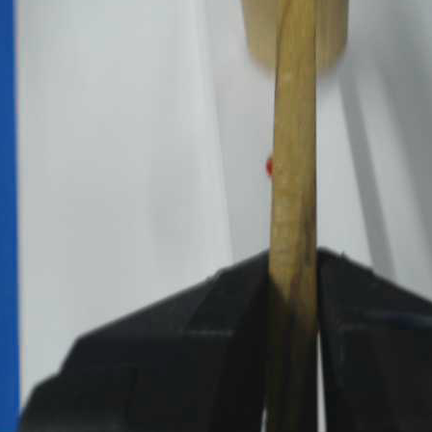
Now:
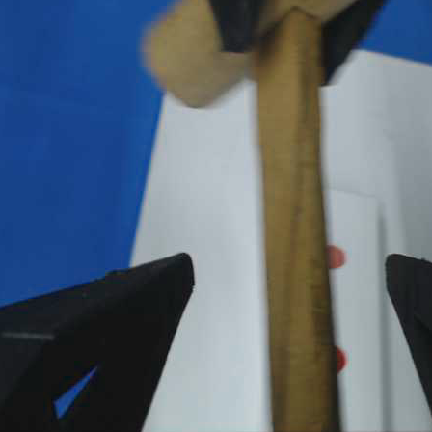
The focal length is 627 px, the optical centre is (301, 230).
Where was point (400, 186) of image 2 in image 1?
out of view
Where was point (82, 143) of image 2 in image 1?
out of view
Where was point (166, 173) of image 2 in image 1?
[34, 10]
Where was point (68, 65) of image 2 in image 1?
out of view
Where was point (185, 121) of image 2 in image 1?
out of view
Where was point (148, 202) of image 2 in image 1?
[18, 51]
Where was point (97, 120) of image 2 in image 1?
out of view
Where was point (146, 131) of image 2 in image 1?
out of view
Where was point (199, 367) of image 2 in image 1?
[122, 230]
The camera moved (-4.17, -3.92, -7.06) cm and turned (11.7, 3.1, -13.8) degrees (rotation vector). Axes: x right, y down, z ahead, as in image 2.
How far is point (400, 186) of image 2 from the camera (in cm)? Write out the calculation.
Same point in image 1: out of view, so can't triangulate
Estimated depth: about 42.7 cm
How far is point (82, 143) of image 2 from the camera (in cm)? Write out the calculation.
Same point in image 1: out of view, so can't triangulate
Estimated depth: about 38.7 cm
